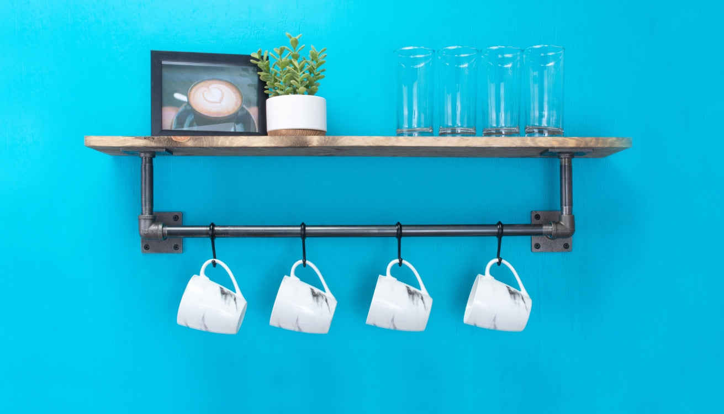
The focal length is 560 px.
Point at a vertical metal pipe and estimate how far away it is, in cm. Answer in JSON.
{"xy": [147, 183], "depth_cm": 94.8}
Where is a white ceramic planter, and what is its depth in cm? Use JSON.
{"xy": [296, 115], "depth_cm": 89.1}
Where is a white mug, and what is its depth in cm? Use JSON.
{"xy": [211, 304], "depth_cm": 92.1}
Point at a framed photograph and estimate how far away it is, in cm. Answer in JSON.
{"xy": [205, 95], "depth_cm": 94.5}
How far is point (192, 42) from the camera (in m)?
1.019
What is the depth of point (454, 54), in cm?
95.6
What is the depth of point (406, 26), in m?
1.046
